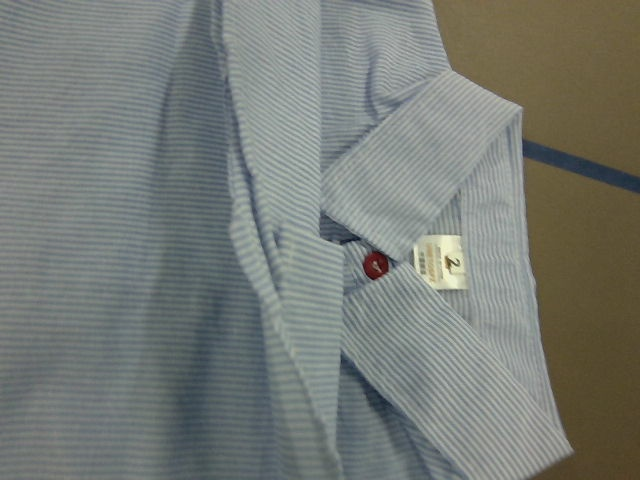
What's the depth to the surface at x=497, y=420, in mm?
The camera is 189mm from the surface at x=497, y=420.
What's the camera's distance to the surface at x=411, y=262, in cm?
20.6cm from the camera.
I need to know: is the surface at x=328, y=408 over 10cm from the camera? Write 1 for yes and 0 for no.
1
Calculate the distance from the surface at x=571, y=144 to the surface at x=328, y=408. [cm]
Just about 19.7cm.
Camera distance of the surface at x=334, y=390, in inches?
Maybe 6.6in.
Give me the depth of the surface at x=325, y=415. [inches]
6.3in or so.
